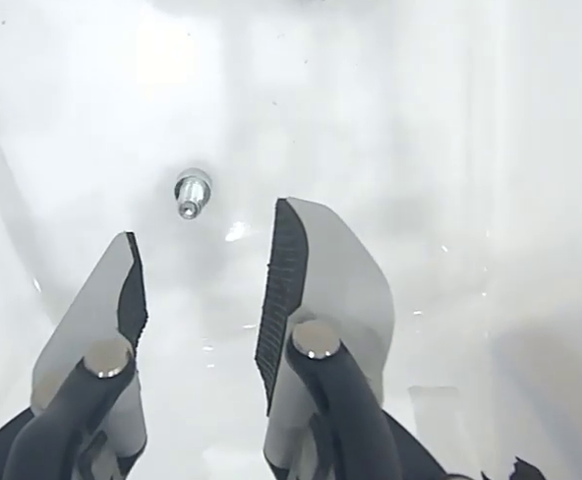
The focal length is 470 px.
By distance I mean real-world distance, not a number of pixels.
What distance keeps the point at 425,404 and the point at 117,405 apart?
17.8 centimetres

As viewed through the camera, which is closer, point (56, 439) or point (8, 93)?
point (56, 439)

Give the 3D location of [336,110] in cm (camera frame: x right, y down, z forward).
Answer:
(1.5, -4.2, 16.0)

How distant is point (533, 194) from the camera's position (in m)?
0.182

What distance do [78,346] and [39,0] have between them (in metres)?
0.109

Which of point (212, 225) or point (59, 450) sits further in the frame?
point (212, 225)

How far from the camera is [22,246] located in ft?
0.549

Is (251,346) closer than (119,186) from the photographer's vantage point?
No

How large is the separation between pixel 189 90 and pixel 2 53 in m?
0.061

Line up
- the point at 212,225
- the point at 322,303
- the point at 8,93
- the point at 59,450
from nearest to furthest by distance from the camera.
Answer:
1. the point at 59,450
2. the point at 322,303
3. the point at 8,93
4. the point at 212,225

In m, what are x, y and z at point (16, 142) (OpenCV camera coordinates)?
(-0.094, -0.032, 0.149)

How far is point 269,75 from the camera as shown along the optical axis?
0.495 feet

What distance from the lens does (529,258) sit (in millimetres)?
195

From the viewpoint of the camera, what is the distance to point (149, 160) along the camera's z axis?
15.9 centimetres

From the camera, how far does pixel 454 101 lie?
0.163 m

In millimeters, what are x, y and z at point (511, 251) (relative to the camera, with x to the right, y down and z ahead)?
(82, 5, 191)

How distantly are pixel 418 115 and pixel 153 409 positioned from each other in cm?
16.3

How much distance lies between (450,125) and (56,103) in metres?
0.133

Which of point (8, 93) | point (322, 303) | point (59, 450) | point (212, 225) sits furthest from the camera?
point (212, 225)

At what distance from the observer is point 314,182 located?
0.171m

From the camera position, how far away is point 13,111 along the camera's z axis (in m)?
0.144

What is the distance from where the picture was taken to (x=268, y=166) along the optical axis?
166 mm
